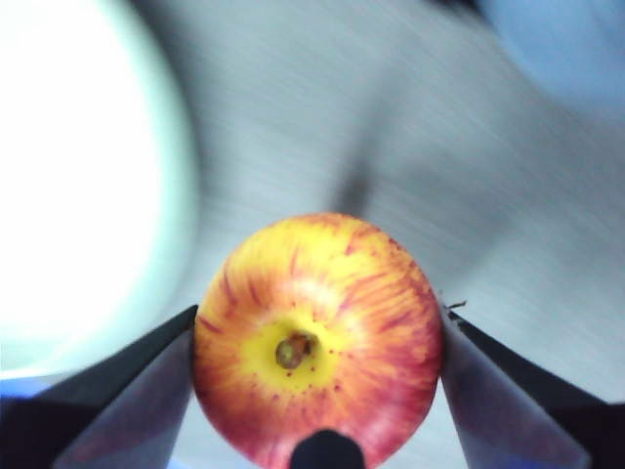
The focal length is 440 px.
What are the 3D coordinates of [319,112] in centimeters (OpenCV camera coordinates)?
(0.0, -5.2, 19.2)

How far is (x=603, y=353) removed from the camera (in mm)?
192

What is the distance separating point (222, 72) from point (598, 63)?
0.142m

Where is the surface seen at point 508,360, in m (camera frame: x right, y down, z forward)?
(0.042, 0.029, 0.099)

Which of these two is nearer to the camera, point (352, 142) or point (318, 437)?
point (318, 437)

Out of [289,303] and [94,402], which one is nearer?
[94,402]

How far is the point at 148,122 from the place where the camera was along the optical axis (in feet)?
0.615

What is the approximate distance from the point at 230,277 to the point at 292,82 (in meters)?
0.109

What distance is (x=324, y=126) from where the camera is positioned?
0.193 meters

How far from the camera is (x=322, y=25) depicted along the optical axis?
187 mm

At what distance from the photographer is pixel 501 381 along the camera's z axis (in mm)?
98

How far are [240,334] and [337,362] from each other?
2.5 cm

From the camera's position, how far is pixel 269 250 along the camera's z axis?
0.114m

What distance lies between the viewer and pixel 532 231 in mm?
189

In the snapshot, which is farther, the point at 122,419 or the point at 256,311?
the point at 256,311

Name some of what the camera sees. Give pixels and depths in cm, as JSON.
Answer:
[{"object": "apple", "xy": [318, 336], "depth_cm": 10.9}]

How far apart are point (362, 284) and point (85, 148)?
153mm

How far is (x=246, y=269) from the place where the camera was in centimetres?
11.4
